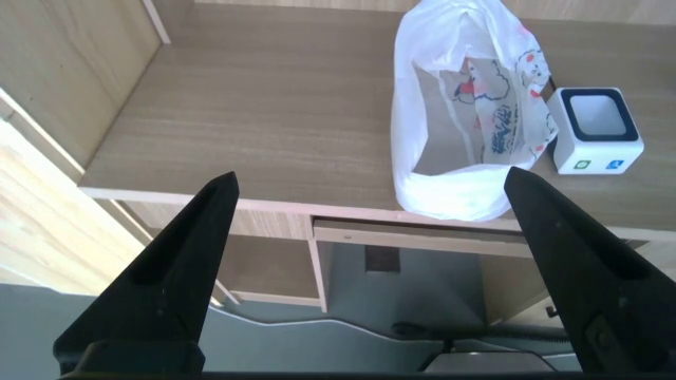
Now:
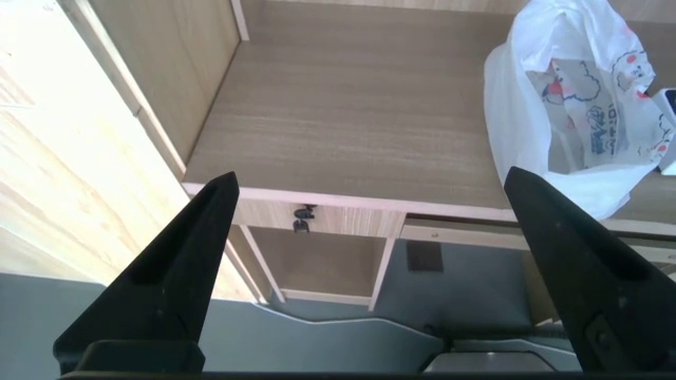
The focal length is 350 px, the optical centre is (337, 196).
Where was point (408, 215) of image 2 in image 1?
[314, 218]
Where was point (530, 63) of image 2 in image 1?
[442, 63]
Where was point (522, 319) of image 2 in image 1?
[476, 319]
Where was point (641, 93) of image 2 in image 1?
[536, 92]
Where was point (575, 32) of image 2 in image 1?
[481, 31]
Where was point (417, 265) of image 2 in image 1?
[373, 266]
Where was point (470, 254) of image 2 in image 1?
[428, 255]
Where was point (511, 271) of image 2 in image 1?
[469, 271]
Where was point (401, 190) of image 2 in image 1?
[294, 192]
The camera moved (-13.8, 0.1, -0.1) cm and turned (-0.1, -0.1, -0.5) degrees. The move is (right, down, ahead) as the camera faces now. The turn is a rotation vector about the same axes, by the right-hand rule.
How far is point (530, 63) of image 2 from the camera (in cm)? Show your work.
Match in image 1: (442, 63)
Lens distortion: small
Without the rotation = (442, 63) rotated by (0.1, 0.1, 0.5) degrees = (444, 63)
Shift in x = 444 - 530 = -86 px
Pixels from centre = 444 - 337 = 107 px
Depth = (focal length * move right - pixels from centre * move ahead) / shift = (350 * (-13.8) - 107 * (-0.1)) / (-86) = (-4830 - (-10.7)) / (-86) = -4819.3 / (-86) = 56.0 cm
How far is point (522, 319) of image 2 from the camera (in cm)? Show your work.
Match in image 1: (476, 319)
Lens distortion: small
Without the rotation = (476, 319) rotated by (0.1, 0.1, 0.5) degrees = (476, 320)
Shift in x = 476 - 522 = -46 px
Pixels from centre = 476 - 337 = 139 px
Depth = (focal length * move right - pixels from centre * move ahead) / shift = (350 * (-13.8) - 139 * (-0.1)) / (-46) = (-4830 - (-13.9)) / (-46) = -4816.1 / (-46) = 104.7 cm
